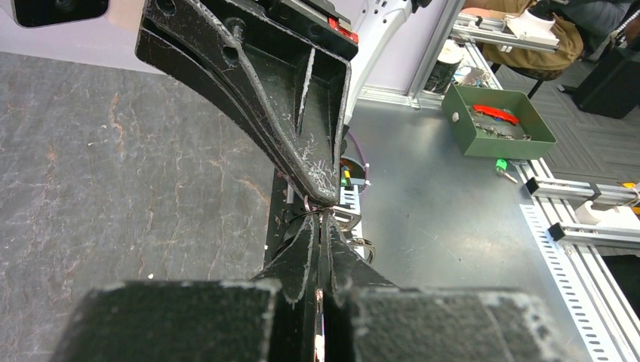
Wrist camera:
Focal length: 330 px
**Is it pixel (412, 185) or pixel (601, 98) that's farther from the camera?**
Pixel (601, 98)

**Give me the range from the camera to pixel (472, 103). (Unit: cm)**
About 81.5 centimeters

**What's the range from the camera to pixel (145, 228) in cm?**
About 48.5 centimeters

